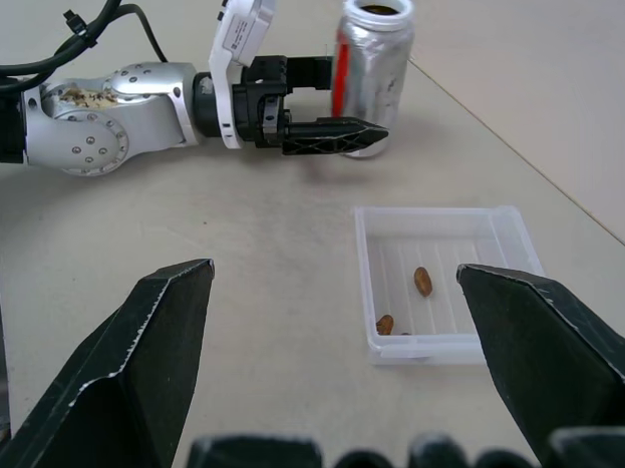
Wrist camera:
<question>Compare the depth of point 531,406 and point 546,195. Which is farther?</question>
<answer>point 546,195</answer>
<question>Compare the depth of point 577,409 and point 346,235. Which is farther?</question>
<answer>point 346,235</answer>
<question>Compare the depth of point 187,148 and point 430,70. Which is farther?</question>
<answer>point 430,70</answer>
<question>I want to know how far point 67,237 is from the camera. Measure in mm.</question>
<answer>284</answer>
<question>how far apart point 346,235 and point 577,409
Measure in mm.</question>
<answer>237</answer>
